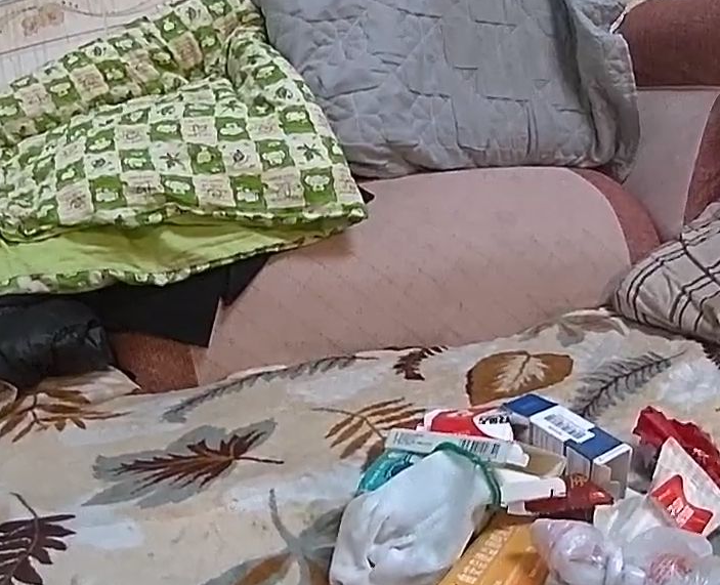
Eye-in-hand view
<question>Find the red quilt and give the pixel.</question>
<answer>I don't see the red quilt anywhere in the frame.</answer>
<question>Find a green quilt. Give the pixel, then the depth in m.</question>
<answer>(138, 167), 0.660 m</answer>
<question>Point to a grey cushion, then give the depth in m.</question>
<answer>(424, 65), 0.867 m</answer>
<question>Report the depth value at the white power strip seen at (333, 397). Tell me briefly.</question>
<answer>I don't see a white power strip.</answer>
